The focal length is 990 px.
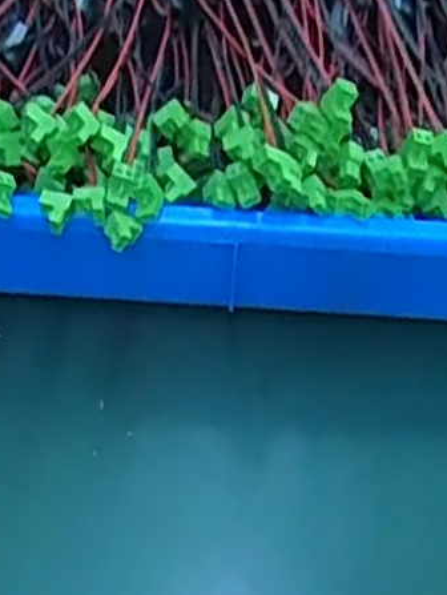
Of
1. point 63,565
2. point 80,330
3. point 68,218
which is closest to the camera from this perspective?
point 63,565

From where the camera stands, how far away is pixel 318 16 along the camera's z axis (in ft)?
1.793

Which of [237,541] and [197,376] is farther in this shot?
[197,376]

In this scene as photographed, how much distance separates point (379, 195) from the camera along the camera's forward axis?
49.5 cm

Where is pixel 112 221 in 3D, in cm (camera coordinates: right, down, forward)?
(-5.3, -3.5, 48.0)

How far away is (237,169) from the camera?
1.596 feet

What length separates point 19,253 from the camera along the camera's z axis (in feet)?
1.678

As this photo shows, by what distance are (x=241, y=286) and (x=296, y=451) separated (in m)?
0.095

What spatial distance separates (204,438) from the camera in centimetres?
48.9

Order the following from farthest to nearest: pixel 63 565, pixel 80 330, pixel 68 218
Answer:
pixel 80 330 > pixel 68 218 > pixel 63 565

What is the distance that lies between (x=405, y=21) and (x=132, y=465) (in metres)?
0.272

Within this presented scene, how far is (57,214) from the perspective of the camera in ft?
1.565

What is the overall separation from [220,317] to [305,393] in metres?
0.065

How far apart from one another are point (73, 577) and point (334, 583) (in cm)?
11.8

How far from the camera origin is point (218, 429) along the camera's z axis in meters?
0.494

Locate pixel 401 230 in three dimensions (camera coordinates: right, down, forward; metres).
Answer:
(0.086, -0.031, 0.491)

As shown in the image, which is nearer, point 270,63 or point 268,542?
point 268,542

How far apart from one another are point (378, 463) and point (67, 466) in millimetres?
154

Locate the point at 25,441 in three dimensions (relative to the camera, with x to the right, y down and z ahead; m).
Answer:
(-0.098, 0.071, 0.485)

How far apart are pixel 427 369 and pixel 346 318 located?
0.052 metres

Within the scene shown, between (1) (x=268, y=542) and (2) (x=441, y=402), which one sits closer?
(1) (x=268, y=542)

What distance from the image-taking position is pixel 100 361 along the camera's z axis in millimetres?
519

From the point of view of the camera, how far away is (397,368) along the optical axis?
52.4cm
